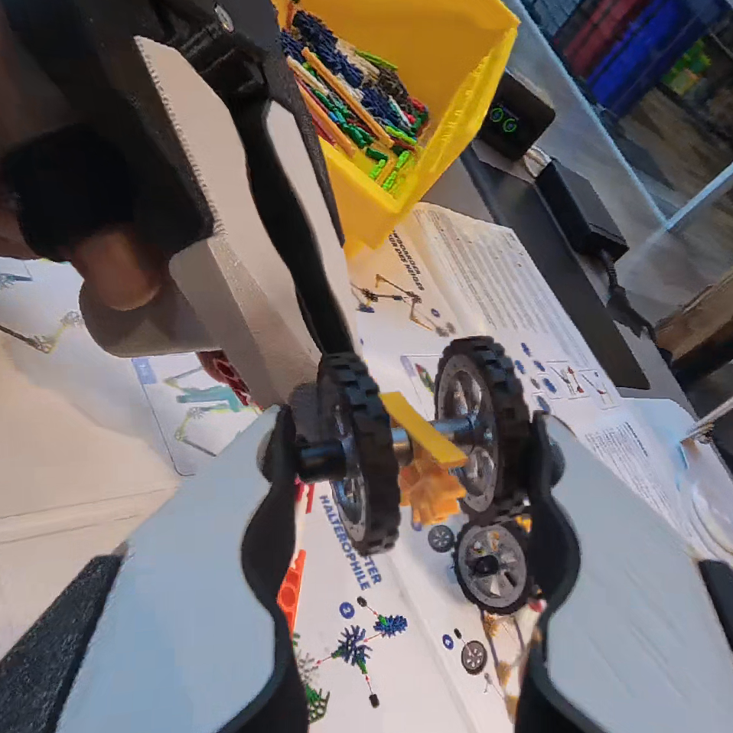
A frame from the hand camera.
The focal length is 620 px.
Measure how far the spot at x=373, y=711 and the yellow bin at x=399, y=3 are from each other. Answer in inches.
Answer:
21.0 inches.
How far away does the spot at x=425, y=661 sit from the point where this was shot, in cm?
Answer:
23.3 centimetres.
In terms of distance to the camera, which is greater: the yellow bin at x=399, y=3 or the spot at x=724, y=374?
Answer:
The spot at x=724, y=374.
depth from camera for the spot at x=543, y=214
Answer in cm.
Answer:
63.4 centimetres.
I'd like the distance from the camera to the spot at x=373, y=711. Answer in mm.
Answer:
208 millimetres.
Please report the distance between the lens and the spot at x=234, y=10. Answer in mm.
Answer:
177 millimetres.
